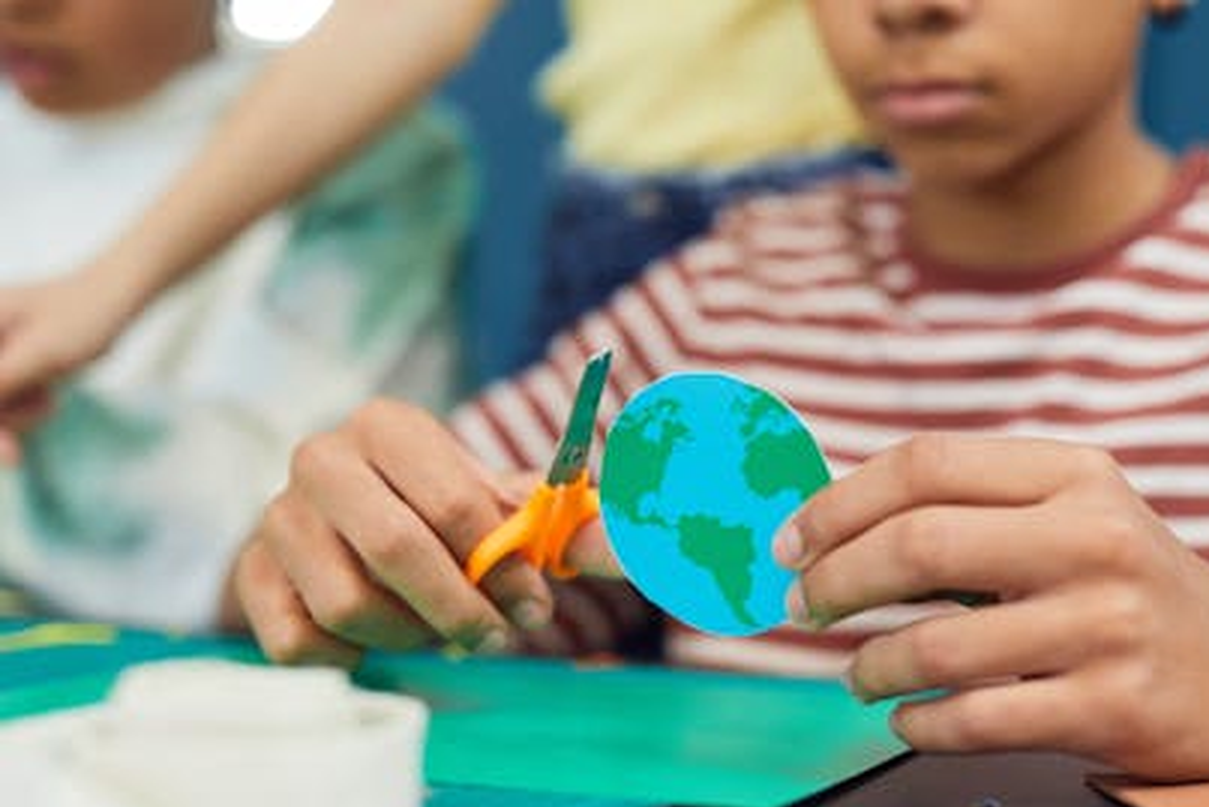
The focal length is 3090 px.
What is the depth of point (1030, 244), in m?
1.124
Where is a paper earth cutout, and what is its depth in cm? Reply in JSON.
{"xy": [706, 499], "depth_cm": 78.8}
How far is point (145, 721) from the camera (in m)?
0.698
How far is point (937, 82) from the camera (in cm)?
102.1
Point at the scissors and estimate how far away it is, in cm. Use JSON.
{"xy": [553, 493], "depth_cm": 84.4}
